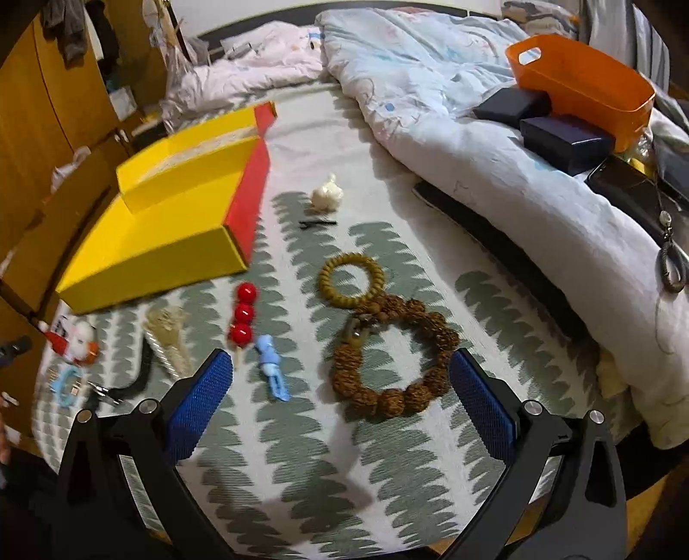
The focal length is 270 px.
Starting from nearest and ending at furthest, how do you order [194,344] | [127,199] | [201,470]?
1. [201,470]
2. [194,344]
3. [127,199]

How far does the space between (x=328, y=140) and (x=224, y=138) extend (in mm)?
247

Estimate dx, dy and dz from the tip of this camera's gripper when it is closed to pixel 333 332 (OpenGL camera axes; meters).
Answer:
(-0.006, -0.007, -0.079)

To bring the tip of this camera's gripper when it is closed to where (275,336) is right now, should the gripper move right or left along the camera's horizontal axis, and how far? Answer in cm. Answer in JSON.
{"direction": "left", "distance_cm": 5.5}

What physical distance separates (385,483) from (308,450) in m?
0.06

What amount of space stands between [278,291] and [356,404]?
0.414 feet

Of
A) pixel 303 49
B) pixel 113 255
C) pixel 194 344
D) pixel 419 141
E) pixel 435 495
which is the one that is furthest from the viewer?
pixel 303 49

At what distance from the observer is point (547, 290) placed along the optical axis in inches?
8.24

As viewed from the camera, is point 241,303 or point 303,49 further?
point 303,49

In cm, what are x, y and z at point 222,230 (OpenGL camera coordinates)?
(-10.1, 4.0, -21.2)

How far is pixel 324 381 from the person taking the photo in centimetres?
18.8

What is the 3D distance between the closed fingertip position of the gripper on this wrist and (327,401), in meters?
0.07

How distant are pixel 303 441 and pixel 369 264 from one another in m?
0.16

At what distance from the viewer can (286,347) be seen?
0.21 metres

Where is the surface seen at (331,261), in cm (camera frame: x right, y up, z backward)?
(-0.7, 1.4, -24.4)

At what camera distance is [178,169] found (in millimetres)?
392

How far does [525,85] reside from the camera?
222 mm

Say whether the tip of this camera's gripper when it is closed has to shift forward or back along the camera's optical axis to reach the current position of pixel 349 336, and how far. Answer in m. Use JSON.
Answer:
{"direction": "forward", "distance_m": 0.056}

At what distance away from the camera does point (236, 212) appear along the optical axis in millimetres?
232

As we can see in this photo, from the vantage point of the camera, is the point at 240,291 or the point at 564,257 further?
the point at 240,291

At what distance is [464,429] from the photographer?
0.492 ft

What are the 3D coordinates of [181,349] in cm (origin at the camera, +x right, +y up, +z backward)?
(-15.3, -7.0, -22.0)

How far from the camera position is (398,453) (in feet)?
0.49

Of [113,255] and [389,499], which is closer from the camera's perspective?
[389,499]

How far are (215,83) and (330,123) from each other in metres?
0.65

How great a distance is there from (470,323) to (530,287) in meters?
0.09

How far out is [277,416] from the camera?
0.18 metres
